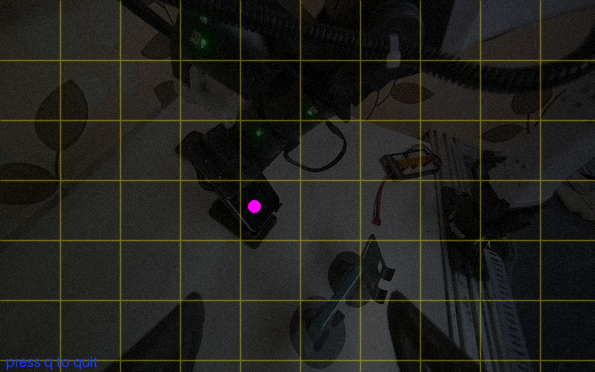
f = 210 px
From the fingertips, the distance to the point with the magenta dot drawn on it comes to nine inches.
